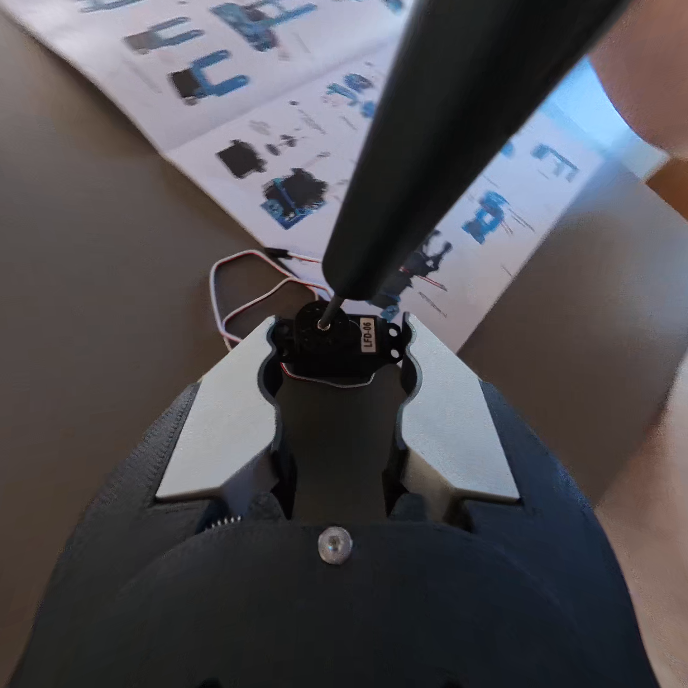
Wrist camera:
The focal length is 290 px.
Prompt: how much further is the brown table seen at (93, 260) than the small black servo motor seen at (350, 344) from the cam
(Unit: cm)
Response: 2.9 cm

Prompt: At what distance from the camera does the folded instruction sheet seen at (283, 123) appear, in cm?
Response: 19.7 cm

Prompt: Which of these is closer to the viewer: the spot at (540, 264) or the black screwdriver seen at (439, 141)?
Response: the black screwdriver seen at (439, 141)

